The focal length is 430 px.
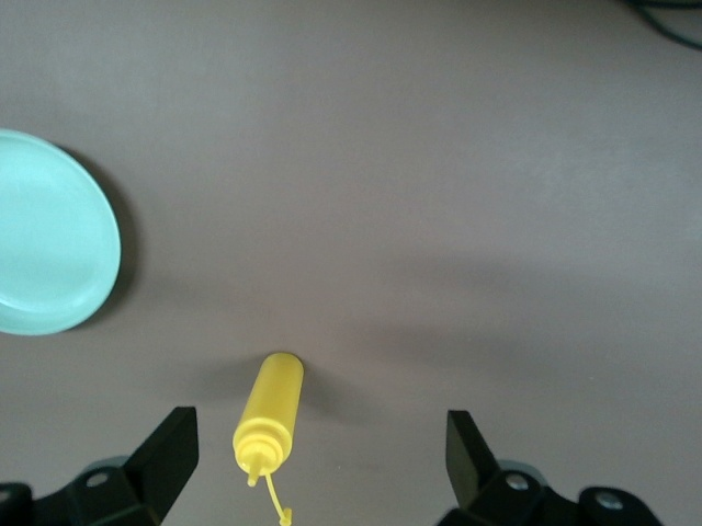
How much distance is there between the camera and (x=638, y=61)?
0.415 m

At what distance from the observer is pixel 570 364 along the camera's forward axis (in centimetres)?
48.7

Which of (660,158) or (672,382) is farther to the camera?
(672,382)

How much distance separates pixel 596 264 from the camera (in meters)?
0.461

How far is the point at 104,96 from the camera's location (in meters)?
0.408

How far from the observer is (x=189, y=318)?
1.513 feet

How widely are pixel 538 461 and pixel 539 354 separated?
0.144m

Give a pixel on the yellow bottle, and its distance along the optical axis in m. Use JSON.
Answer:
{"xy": [275, 408], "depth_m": 0.361}

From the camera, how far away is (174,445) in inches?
5.16

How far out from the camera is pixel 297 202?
436mm

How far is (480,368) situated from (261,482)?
0.973 feet

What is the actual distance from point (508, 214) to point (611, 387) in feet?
0.815

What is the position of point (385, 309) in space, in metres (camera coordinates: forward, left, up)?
(0.464, -0.035, -0.049)

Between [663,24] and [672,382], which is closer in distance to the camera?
[663,24]

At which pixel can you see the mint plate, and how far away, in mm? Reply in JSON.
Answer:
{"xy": [49, 247], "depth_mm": 432}

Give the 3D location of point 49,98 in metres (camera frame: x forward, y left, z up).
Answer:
(0.407, 0.294, 0.161)

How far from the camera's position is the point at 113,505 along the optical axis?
9.7 cm

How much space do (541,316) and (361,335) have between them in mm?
202

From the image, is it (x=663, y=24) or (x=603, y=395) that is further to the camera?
(x=603, y=395)
